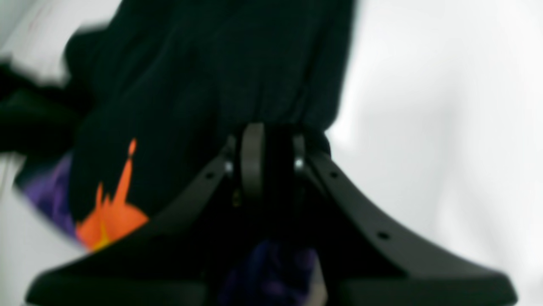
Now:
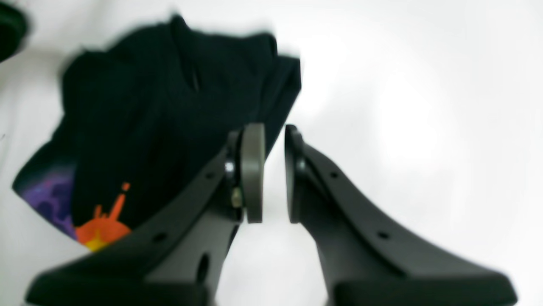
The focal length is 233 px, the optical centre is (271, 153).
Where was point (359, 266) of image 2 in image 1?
on the gripper
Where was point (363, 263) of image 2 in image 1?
on the gripper
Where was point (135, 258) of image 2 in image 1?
on the gripper
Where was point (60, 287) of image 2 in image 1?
on the gripper
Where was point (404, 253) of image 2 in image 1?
on the gripper
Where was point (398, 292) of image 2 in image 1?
on the gripper
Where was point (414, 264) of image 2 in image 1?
on the gripper
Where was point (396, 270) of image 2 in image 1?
on the gripper
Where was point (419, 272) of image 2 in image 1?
on the gripper
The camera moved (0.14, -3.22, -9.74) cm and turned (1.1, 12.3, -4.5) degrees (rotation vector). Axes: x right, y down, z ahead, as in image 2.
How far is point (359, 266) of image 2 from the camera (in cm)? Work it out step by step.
Same point in image 1: it moves with the camera, so can't triangulate
Estimated depth ≈ 6.0 cm
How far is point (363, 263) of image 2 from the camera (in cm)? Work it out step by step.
Same point in image 1: it moves with the camera, so can't triangulate
Estimated depth ≈ 5.8 cm
